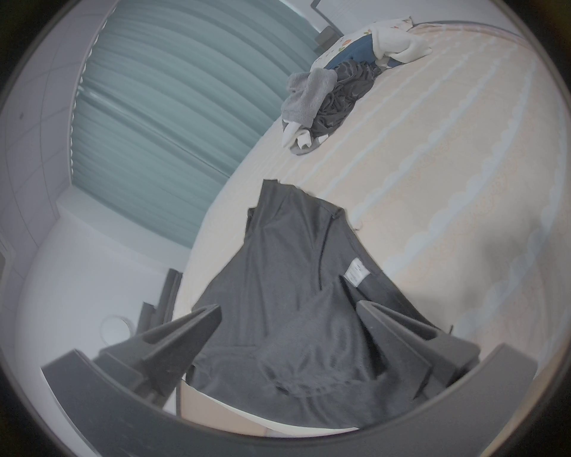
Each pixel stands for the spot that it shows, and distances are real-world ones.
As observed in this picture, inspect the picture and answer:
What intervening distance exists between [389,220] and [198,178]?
1984 millimetres

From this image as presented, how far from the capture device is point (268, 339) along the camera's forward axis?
0.587 feet

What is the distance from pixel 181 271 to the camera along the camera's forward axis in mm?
2182

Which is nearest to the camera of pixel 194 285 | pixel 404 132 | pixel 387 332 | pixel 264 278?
pixel 387 332

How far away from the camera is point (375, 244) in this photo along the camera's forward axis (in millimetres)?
142

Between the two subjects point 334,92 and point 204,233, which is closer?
point 334,92

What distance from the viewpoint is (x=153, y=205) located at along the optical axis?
5.835 feet

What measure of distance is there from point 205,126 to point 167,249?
6.550 feet

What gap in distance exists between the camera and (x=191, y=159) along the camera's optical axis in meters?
1.476

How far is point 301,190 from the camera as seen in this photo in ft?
0.860

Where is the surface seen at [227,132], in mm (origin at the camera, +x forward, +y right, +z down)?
(1346, -583, -961)

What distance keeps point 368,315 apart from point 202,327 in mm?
94

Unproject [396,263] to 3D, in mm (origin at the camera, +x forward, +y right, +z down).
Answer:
(118, 99, 31)

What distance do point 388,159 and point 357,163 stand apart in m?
0.048

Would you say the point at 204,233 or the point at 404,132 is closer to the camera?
the point at 404,132

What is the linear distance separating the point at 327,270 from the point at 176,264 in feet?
9.046

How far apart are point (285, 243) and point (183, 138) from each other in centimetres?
178.7

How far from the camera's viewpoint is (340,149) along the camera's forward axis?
25.4 cm

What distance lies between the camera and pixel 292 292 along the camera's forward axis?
0.632ft

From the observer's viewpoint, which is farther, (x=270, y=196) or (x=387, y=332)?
(x=270, y=196)

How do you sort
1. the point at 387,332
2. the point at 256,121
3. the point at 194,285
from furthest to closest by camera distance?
1. the point at 256,121
2. the point at 194,285
3. the point at 387,332

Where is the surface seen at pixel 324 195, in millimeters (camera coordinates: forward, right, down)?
(235, 61, -52)

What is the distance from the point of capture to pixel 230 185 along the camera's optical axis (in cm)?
110.3
